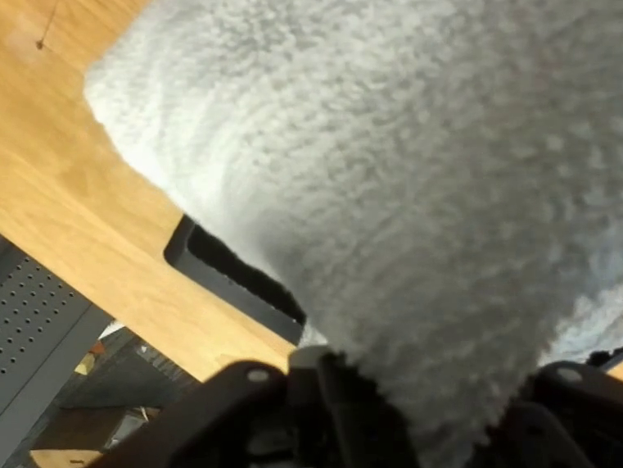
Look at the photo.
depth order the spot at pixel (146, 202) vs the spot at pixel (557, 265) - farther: the spot at pixel (146, 202)
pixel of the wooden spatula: wooden spatula not visible
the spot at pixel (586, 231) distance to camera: 4.0in
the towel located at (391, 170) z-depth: 4.5in
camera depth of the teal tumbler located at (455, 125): not in the image
